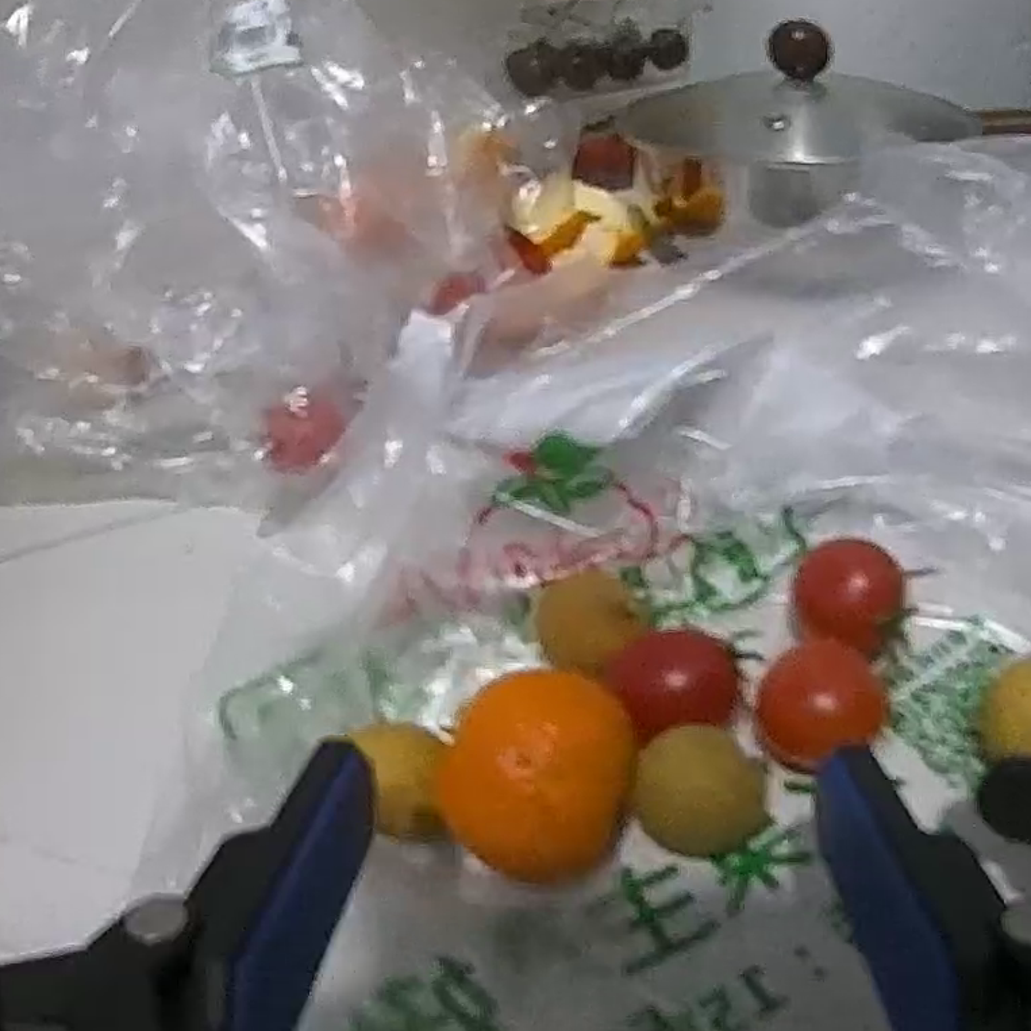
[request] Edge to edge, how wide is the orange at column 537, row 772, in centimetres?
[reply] 3.4 centimetres
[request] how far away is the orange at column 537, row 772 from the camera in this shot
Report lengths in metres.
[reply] 0.142 metres
